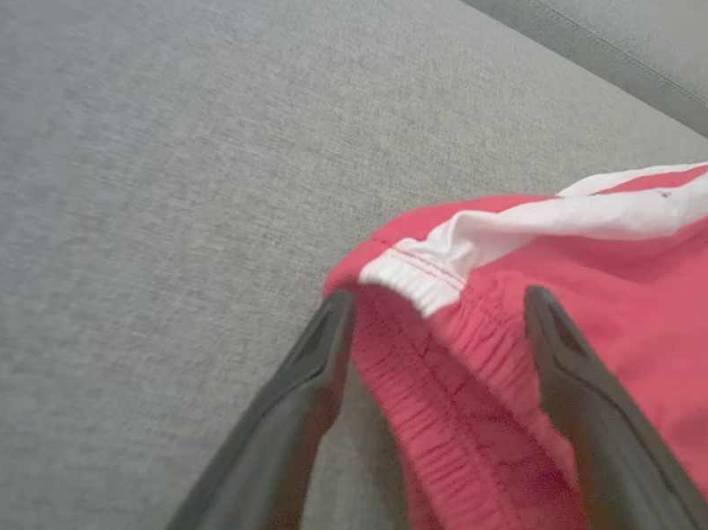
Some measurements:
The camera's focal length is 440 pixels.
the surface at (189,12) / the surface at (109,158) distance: 8.3 cm.
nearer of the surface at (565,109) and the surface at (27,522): The surface at (27,522).
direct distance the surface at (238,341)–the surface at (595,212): 12.2 cm.
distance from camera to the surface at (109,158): 14.6 cm.
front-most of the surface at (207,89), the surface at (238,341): The surface at (238,341).
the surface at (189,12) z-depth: 18.8 cm.
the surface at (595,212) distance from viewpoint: 13.9 cm.
